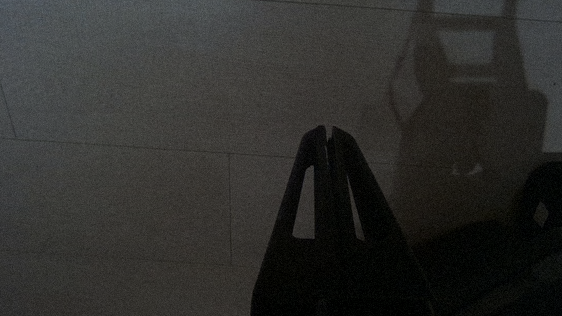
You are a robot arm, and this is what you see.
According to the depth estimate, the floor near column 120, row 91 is 44 centimeters from the camera.
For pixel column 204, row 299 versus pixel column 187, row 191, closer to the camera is pixel column 187, row 191.
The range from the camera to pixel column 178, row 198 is 50 centimeters.
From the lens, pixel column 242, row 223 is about 51 centimeters away.
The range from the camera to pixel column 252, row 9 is 39 centimeters.
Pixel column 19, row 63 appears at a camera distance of 44 centimeters.
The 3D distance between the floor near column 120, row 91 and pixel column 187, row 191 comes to 16 centimeters.
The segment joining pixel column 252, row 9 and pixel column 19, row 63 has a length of 31 centimeters.
